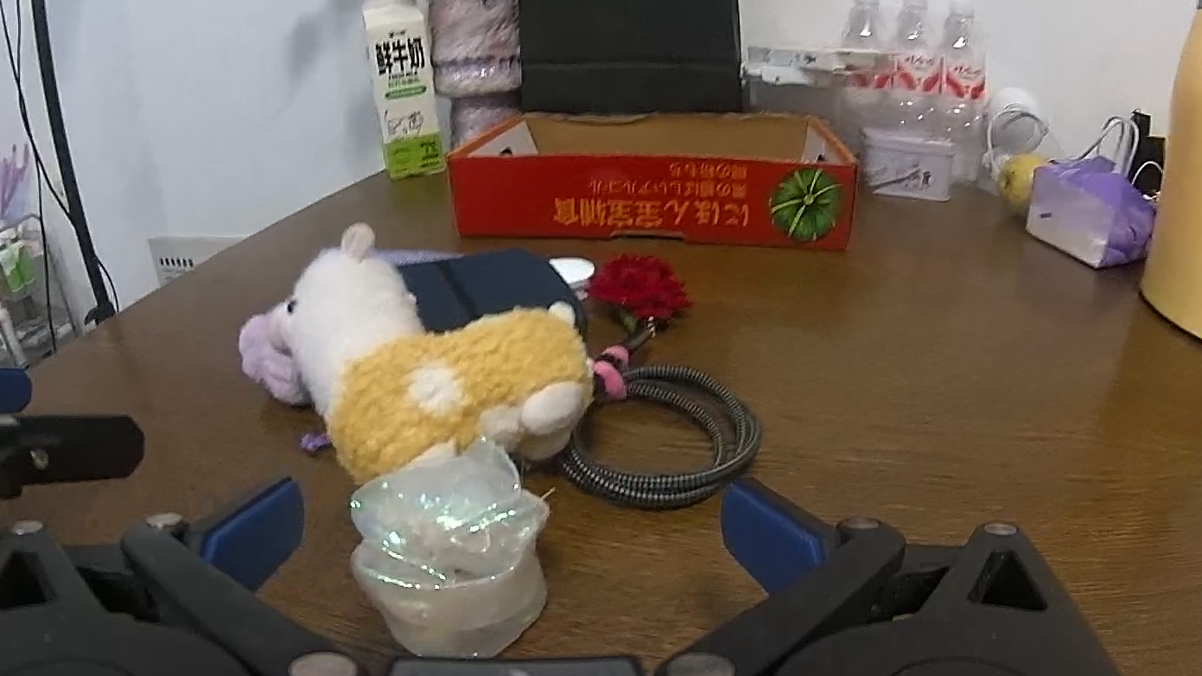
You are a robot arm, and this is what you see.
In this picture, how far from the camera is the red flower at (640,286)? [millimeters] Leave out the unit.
356
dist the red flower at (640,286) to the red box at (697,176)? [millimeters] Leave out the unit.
147
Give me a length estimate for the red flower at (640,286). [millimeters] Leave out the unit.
55
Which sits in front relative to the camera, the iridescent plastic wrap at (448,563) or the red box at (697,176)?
iridescent plastic wrap
